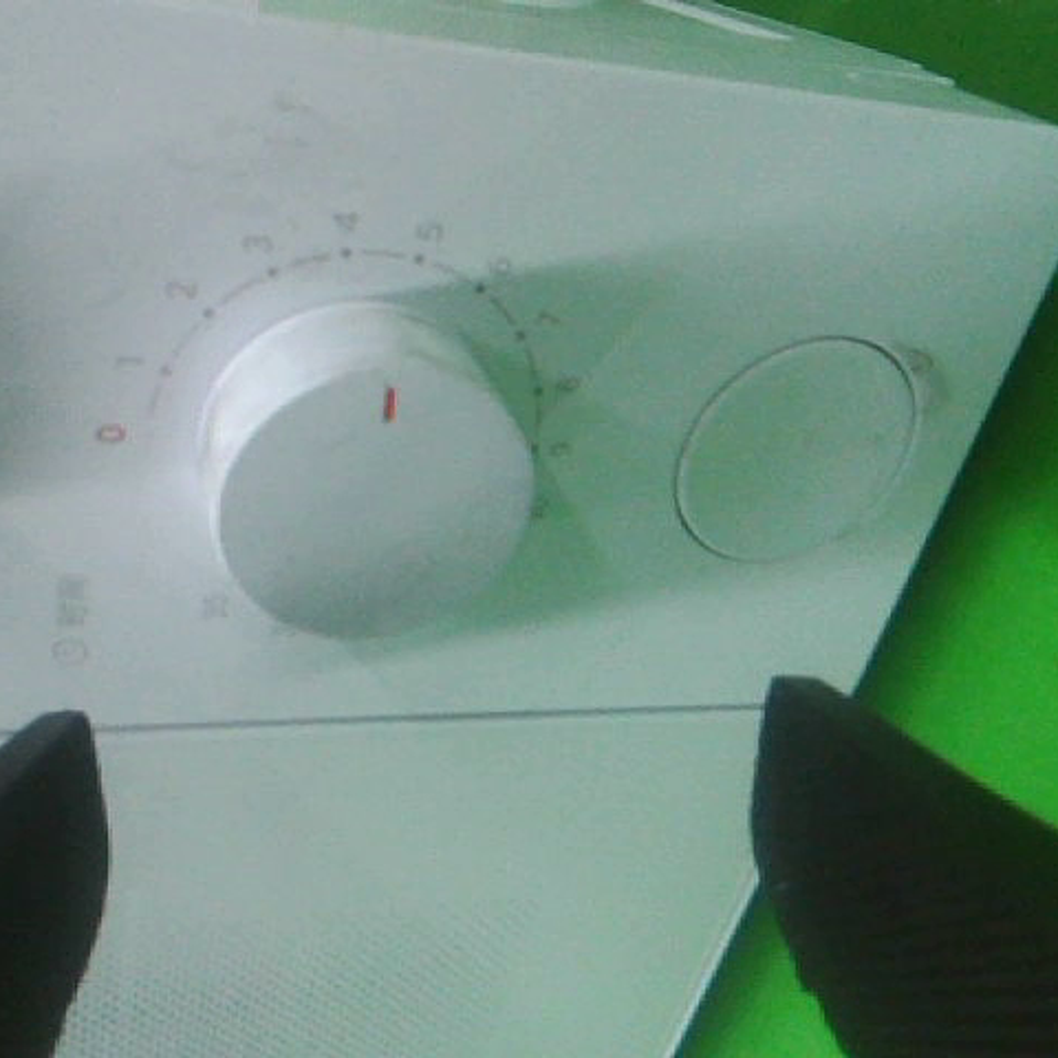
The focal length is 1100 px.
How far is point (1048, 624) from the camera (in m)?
0.16
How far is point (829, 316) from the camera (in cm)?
13.9
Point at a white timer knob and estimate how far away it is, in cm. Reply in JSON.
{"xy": [369, 468], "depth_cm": 11.9}
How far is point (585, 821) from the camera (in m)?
0.18
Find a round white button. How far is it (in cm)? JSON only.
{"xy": [796, 448], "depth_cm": 14.9}
